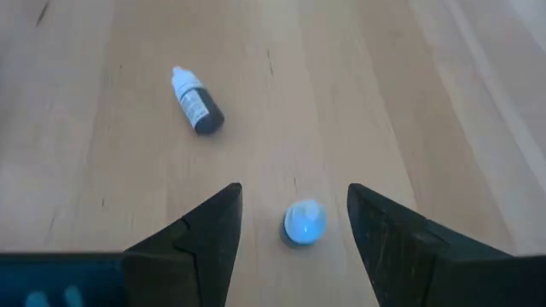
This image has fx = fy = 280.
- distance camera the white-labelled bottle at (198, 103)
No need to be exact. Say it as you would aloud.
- six inches
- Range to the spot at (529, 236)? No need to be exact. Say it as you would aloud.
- six inches
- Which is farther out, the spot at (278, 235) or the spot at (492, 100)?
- the spot at (492, 100)
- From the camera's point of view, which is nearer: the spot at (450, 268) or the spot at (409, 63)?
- the spot at (450, 268)
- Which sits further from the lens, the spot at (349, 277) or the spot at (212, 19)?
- the spot at (212, 19)
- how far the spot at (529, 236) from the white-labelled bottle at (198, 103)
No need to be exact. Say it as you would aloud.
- eight inches
